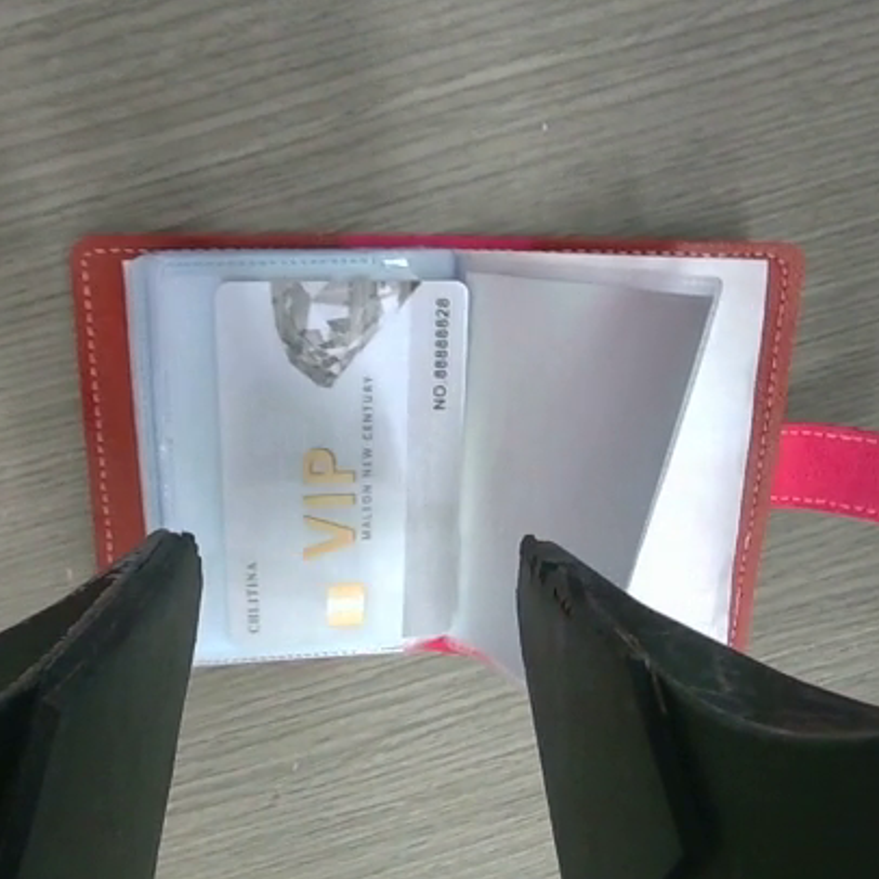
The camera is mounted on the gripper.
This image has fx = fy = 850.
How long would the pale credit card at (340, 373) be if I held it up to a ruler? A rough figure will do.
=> Estimated 87 mm.
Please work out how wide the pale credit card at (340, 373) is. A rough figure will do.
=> roughly 55 mm
